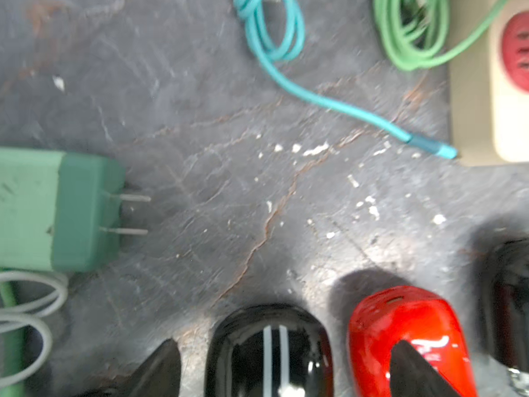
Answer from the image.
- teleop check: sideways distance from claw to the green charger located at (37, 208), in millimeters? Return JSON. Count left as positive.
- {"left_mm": 88}
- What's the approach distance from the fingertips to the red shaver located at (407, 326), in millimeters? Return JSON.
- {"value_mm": 27}
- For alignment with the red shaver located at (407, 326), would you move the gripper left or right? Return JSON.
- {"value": "right"}
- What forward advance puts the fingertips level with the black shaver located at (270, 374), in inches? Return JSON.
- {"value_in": 0.4}
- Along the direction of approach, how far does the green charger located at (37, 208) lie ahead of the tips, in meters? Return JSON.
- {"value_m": 0.028}
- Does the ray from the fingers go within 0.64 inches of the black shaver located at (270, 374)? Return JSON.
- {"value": false}
